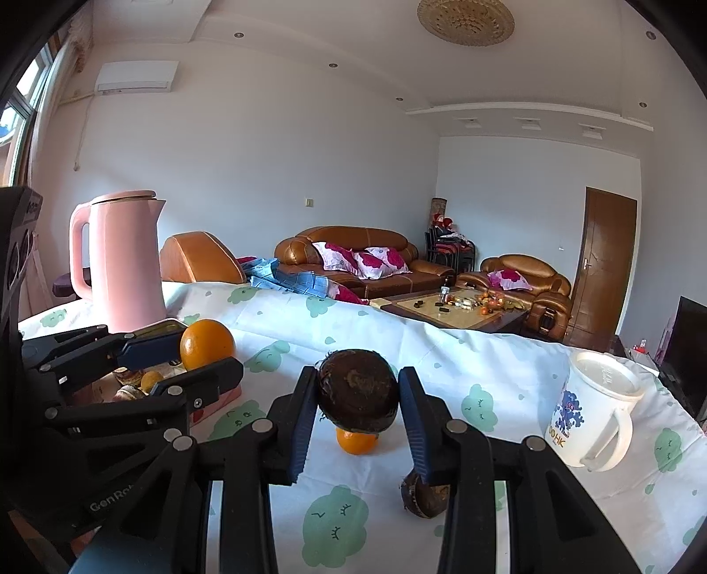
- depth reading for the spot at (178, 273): 1.24 m.
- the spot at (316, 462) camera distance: 0.19 m.
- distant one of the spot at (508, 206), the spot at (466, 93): The spot at (508, 206).
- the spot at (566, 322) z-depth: 2.37 m.
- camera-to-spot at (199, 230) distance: 2.12 m.
